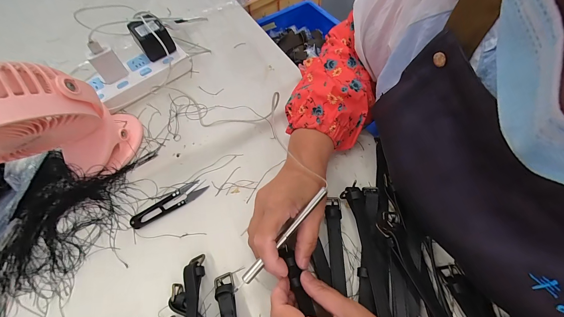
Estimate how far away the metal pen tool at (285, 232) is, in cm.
26.7
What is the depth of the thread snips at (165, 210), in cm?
34.1
